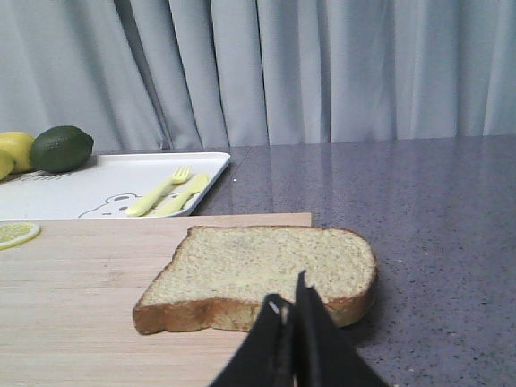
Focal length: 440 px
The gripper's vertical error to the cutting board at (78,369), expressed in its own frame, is 92 mm down.
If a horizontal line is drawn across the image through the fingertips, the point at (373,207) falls above it.
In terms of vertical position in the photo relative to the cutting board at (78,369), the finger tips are further up.
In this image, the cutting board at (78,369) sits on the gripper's left.
